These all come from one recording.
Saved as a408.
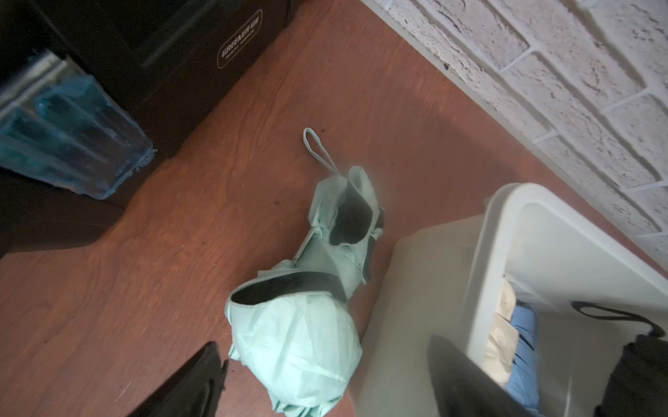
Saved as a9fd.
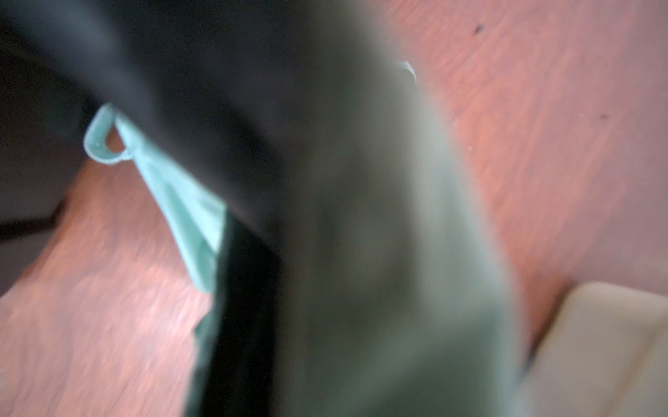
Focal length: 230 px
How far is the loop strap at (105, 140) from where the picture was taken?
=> approx. 9.7 centimetres
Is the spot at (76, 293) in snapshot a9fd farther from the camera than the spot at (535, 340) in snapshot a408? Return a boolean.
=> false
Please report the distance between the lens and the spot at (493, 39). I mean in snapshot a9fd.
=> approx. 11.7 centimetres
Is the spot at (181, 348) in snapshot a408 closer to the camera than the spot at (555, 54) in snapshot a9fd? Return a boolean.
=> false
